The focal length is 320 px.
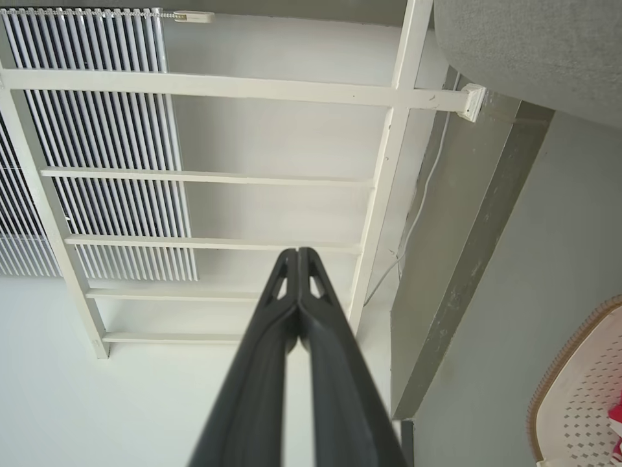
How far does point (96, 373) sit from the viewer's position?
102.6 cm

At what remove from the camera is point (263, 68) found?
2.793ft

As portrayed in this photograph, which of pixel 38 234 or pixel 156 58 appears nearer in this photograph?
pixel 156 58

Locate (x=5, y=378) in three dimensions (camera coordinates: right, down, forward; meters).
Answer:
(-1.057, 0.504, 0.985)

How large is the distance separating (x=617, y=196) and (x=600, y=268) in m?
0.109

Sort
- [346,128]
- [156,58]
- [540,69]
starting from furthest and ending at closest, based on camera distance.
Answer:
[346,128], [156,58], [540,69]

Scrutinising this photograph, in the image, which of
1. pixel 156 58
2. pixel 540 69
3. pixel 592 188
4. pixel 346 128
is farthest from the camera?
pixel 346 128

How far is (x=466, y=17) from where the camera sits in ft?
0.939

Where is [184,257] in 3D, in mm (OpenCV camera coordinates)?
(-405, 77, 995)

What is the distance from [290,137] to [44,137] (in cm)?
64.1

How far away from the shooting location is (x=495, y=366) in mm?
723

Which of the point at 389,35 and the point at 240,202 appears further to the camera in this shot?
the point at 240,202

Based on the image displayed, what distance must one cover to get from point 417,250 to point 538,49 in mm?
799

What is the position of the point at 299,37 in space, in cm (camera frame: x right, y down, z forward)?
(-3.1, -51.4, 82.2)

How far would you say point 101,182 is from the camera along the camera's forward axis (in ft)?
2.650

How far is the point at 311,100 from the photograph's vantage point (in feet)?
2.224

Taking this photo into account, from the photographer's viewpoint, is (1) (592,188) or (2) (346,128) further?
(2) (346,128)

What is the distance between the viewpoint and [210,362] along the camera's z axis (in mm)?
1072

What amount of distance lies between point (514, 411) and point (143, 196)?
1010 millimetres

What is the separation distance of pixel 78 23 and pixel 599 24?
35.24 inches

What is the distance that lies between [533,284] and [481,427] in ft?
1.259

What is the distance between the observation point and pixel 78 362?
40.63 inches

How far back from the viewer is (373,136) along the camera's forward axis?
96.4cm
